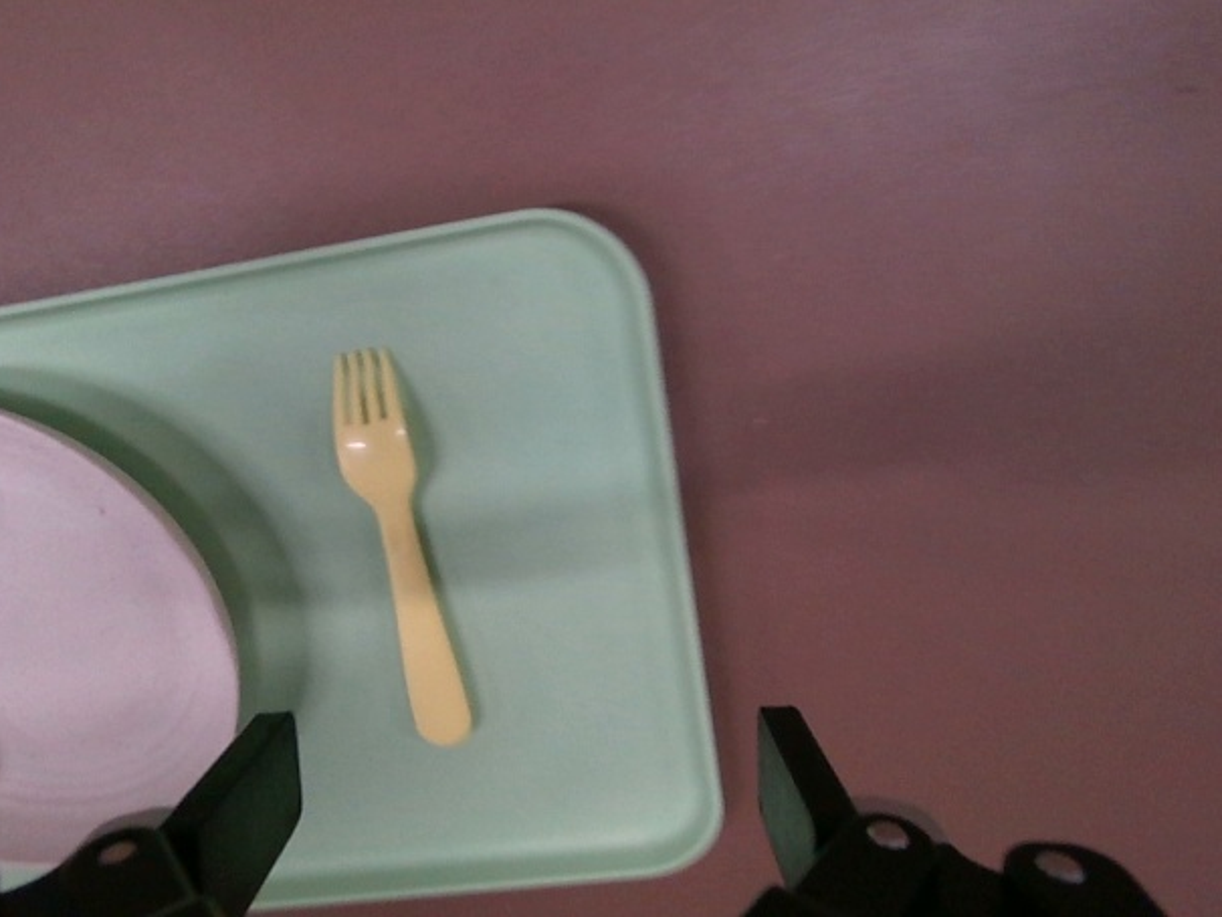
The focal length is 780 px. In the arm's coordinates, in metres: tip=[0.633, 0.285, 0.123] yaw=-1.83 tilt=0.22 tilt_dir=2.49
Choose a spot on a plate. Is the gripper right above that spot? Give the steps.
Plate: pixel (79, 623)
Where the gripper would land: (574, 499)
Gap right in the picture: about -0.192 m
Gap up in the picture: about -0.052 m
Picture right, in the arm's axes = (cos(yaw), sin(yaw)) = (cos(-1.83), sin(-1.83)) = (-0.256, -0.967)
Picture up, in the arm's axes = (-sin(yaw), cos(yaw)) = (0.967, -0.256)
Move = gap right * picture right + gap up * picture up = -0.192 * (-0.256, -0.967) + (-0.052) * (0.967, -0.256) = (-0.001, 0.199) m
New position = tip + move = (0.633, 0.285) + (-0.001, 0.199) = (0.632, 0.484) m
Length of the move = sqrt((-0.001)^2 + 0.199^2) = 0.199 m
Lined up (within 0.02 m)? 0.199 >= 0.02, so no
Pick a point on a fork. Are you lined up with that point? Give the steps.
Fork: pixel (370, 433)
Where the gripper would land: (574, 499)
Gap right in the picture: about -0.070 m
Gap up in the picture: about 0.026 m
Picture right, in the arm's axes = (cos(yaw), sin(yaw)) = (cos(-1.83), sin(-1.83)) = (-0.256, -0.967)
Picture up, in the arm's axes = (-sin(yaw), cos(yaw)) = (0.967, -0.256)
Move = gap right * picture right + gap up * picture up = -0.070 * (-0.256, -0.967) + 0.026 * (0.967, -0.256) = (0.043, 0.061) m
New position = tip + move = (0.633, 0.285) + (0.043, 0.061) = (0.676, 0.346) m
Length of the move = sqrt(0.043^2 + 0.061^2) = 0.075 m
Lined up (within 0.02 m)? 0.075 >= 0.02, so no
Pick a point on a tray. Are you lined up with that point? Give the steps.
Tray: pixel (516, 316)
Where the gripper would land: (574, 499)
Gap right in the picture: about -0.019 m
Gap up in the picture: about 0.065 m
Picture right, in the arm's axes = (cos(yaw), sin(yaw)) = (cos(-1.83), sin(-1.83)) = (-0.256, -0.967)
Picture up, in the arm's axes = (-sin(yaw), cos(yaw)) = (0.967, -0.256)
Move = gap right * picture right + gap up * picture up = -0.019 * (-0.256, -0.967) + 0.065 * (0.967, -0.256) = (0.068, 0.002) m
New position = tip + move = (0.633, 0.285) + (0.068, 0.002) = (0.701, 0.287) m
Length of the move = sqrt(0.068^2 + 0.002^2) = 0.068 m
Lined up (within 0.02 m)? 0.068 >= 0.02, so no
